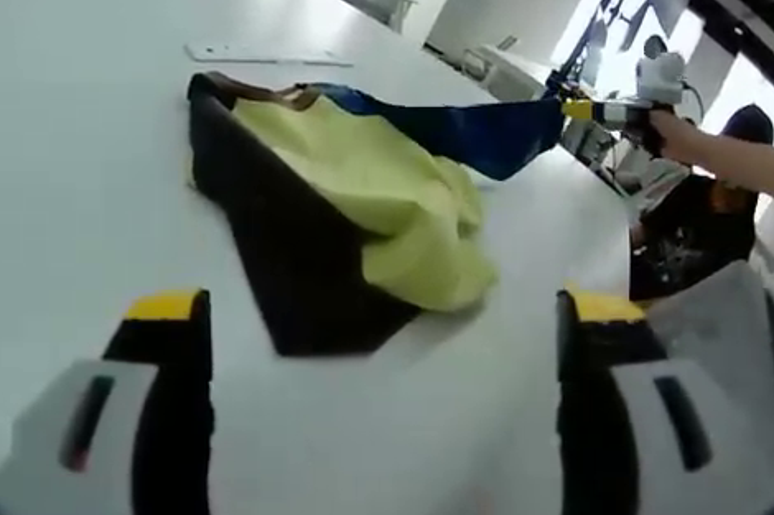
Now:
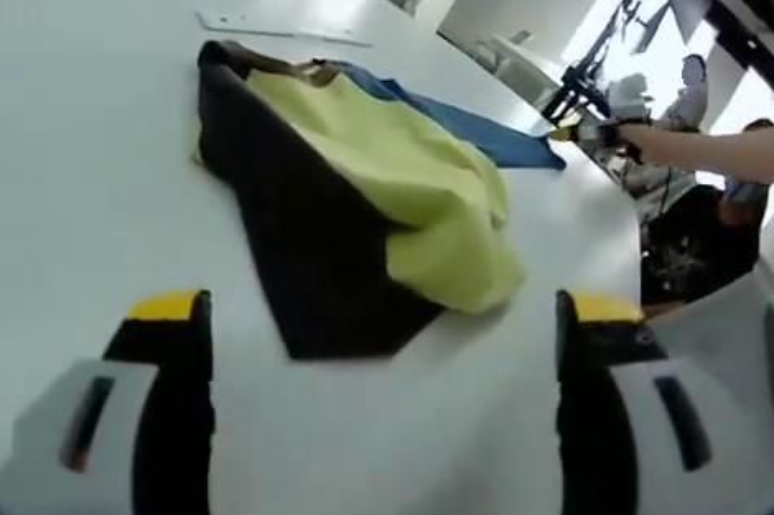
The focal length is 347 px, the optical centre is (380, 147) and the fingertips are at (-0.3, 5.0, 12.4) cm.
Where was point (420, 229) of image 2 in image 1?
[391, 238]
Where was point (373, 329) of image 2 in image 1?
[355, 328]
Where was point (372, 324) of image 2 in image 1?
[356, 324]
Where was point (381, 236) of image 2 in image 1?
[357, 244]
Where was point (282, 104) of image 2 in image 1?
[265, 130]
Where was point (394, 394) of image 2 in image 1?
[378, 391]
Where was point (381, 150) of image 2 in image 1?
[355, 168]
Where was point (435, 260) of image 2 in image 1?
[406, 265]
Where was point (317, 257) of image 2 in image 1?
[300, 266]
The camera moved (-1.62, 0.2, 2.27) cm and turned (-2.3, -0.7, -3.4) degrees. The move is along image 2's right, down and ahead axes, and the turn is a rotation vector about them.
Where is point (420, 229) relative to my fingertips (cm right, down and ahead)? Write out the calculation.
Same point in image 1: (391, 238)
Lens distortion: small
Without the rotation = (391, 238) rotated by (2.3, 0.7, 3.4) degrees = (390, 224)
Disparity in x = 390 - 420 = -30 px
Pixels from centre = 390 - 380 = 10 px
Depth = (focal length · move right - pixels from centre · move ahead) / disparity = (347 · (-1.62) - 10 · 2.27) / (-30) = (-562.14 - 22.7) / (-30) = -584.84 / (-30) = 19.5 cm
Right of the camera = (x - centre x) · depth / focal length = (420 - 380) · 19.5 / 347 = 2.2 cm
Down from the camera = (y - centre y) · depth / focal length = (229 - 147) · 19.5 / 347 = 4.6 cm
From the fingertips = (right, down, depth) - fingertips = (2.2, 4.6, 19.5) - (-0.3, 5.0, 12.4) = (2.5, -0.4, 7.1) cm
Between the fingers? no
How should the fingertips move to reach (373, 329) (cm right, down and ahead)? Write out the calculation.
Same point in image 1: (355, 328)
Lens distortion: too large to triangulate
Depth ≈ 16.3 cm
Right of the camera ≈ -0.4 cm
Down from the camera ≈ 9.5 cm
From the fingertips = (right, down, depth) - fingertips = (-0.4, 9.5, 16.3) - (-0.3, 5.0, 12.4) = (-0.1, 4.5, 3.9) cm
Between the fingers? no
